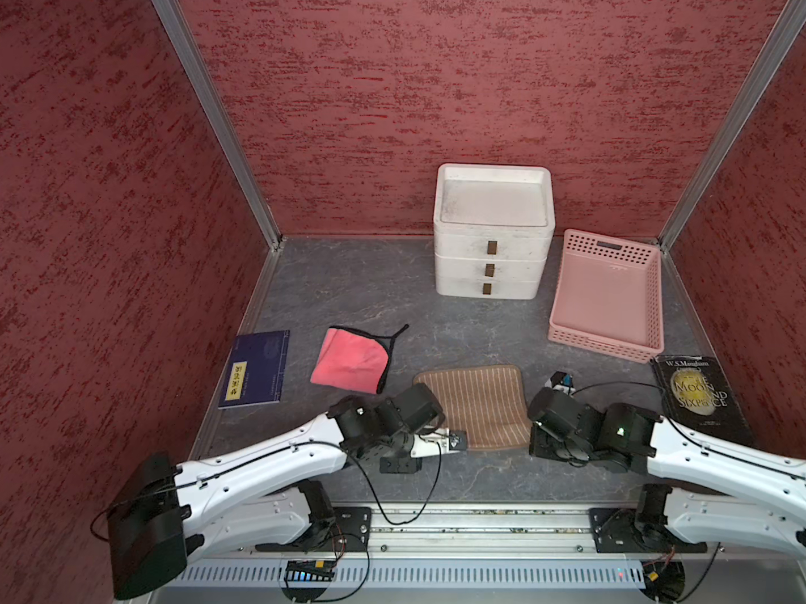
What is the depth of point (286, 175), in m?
1.104
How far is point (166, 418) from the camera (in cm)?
80.2
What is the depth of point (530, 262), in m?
0.983
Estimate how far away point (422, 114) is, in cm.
95.8
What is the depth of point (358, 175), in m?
1.098
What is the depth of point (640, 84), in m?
0.908
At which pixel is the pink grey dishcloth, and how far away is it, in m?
(349, 359), 0.957 m
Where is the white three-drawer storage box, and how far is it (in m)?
(494, 224), 0.915 m
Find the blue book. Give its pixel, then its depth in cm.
(255, 374), 94.3 cm
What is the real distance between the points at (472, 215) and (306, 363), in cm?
52.3
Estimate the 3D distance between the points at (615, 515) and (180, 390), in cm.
89.1
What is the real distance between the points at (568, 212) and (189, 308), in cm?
98.6
